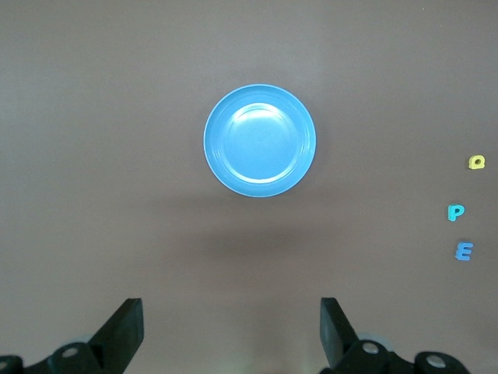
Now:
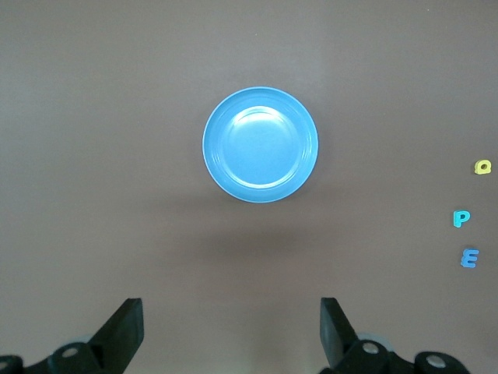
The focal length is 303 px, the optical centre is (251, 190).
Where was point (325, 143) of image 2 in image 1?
[323, 139]
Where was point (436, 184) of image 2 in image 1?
[432, 179]
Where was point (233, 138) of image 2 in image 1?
[233, 134]
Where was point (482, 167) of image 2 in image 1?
[476, 162]
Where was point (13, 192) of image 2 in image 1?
[18, 187]
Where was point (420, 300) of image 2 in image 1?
[416, 293]
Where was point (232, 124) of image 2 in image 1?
[232, 120]
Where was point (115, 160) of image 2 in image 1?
[118, 156]
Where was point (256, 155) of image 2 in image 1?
[255, 151]
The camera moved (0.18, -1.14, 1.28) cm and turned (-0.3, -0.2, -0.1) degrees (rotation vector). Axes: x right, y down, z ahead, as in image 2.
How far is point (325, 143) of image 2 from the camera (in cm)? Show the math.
In image 1: (323, 139)
Lens distortion: small
Without the rotation = (323, 139) rotated by (0.3, 0.2, 0.1) degrees = (324, 137)
Disparity in y = 137 - 143 = -6 px, too small to triangulate
Depth ≈ 53.5 cm
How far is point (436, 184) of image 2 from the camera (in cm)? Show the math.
In image 1: (432, 179)
Lens distortion: small
Without the rotation = (432, 179) rotated by (0.3, 0.2, 0.1) degrees = (433, 178)
Disparity in y = 178 - 184 = -6 px, too small to triangulate
Depth ≈ 54.9 cm
